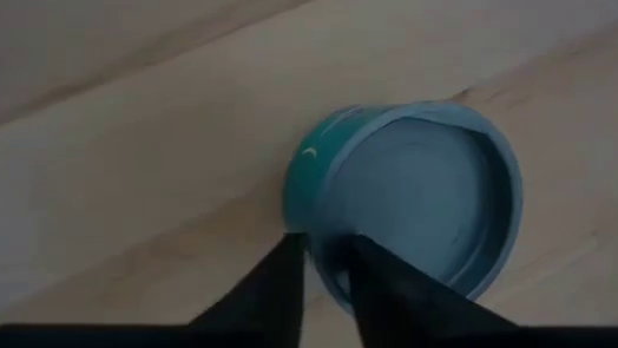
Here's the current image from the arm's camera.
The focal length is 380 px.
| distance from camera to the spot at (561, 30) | 0.144 m |
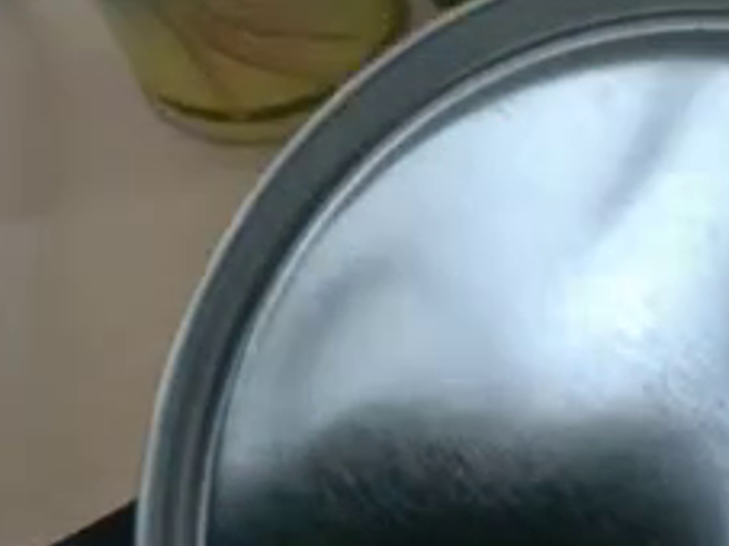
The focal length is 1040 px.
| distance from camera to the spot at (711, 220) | 0.069 m |
